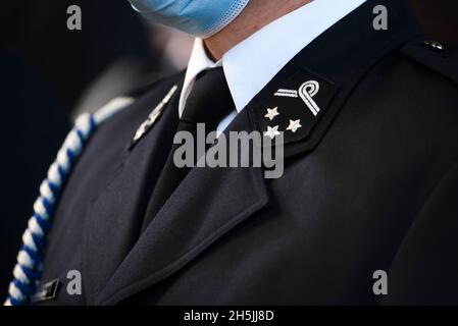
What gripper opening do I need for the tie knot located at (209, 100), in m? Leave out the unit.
0.047
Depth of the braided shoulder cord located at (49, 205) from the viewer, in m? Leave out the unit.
1.642
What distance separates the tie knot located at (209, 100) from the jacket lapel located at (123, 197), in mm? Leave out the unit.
147
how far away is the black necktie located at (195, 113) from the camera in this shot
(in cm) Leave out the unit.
138.9
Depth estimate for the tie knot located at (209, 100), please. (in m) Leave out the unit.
1.385
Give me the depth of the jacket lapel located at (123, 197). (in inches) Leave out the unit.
56.8
